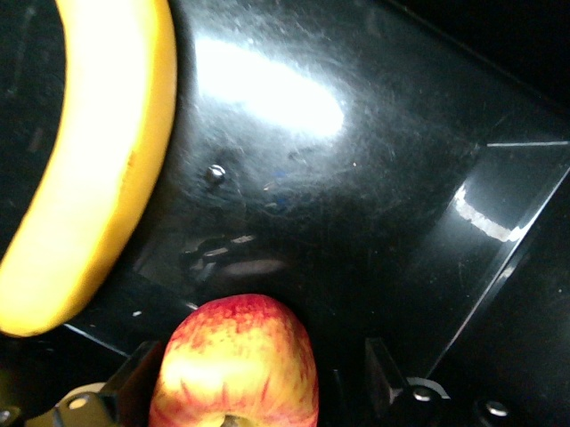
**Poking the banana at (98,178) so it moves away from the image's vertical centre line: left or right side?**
Right.

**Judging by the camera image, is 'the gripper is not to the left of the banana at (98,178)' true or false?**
True.

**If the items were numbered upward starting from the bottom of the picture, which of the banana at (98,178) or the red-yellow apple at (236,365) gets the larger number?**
The banana.

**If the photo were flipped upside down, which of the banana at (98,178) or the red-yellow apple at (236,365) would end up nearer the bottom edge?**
The banana.

